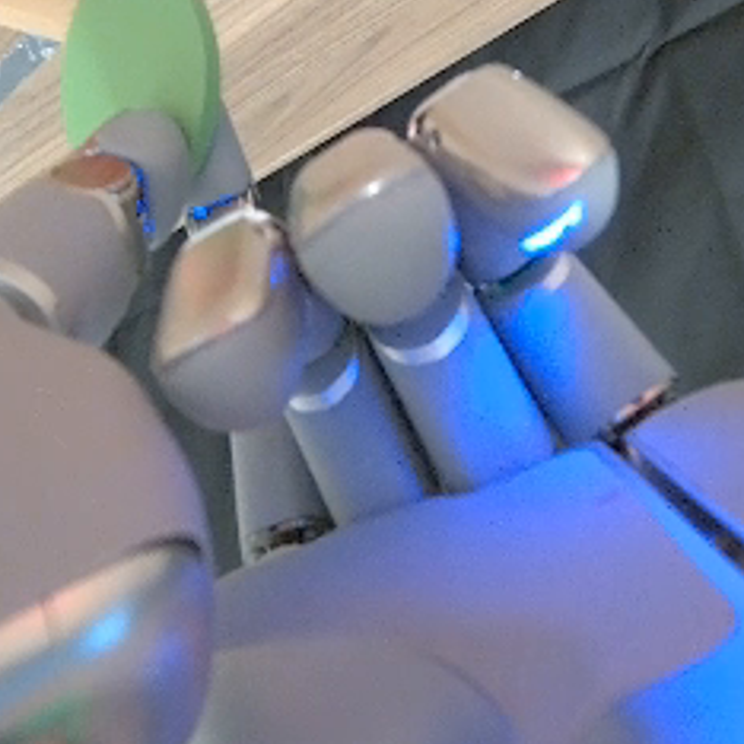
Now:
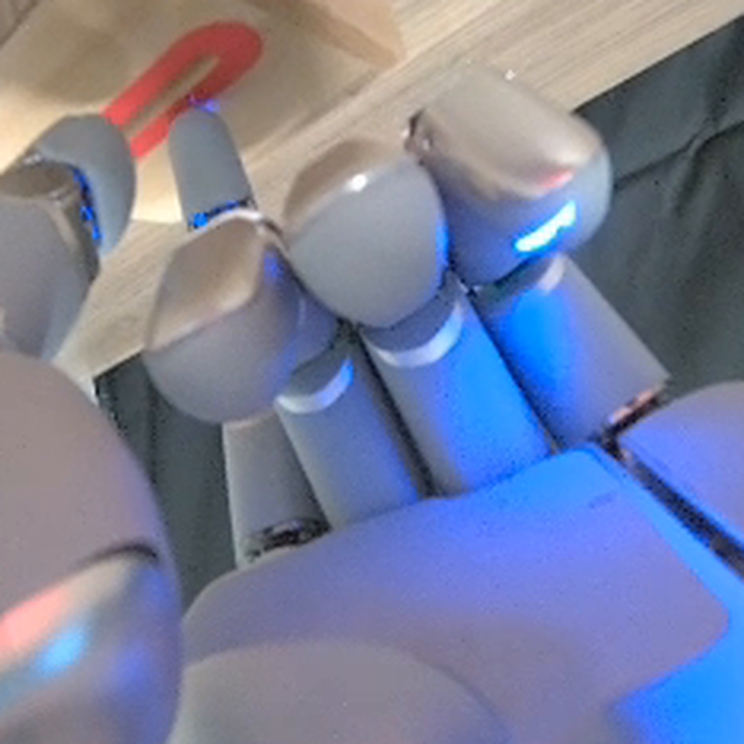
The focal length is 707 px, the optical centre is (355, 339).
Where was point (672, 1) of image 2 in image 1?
out of view
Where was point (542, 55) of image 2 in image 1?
out of view
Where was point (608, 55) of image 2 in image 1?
out of view
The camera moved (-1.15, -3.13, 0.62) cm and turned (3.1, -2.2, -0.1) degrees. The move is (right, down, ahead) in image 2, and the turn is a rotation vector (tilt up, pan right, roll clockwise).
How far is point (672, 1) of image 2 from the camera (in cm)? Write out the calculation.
In image 1: out of view, so can't triangulate
Depth ≈ 37.4 cm
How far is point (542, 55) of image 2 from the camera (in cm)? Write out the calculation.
In image 1: out of view, so can't triangulate
Depth ≈ 38.4 cm
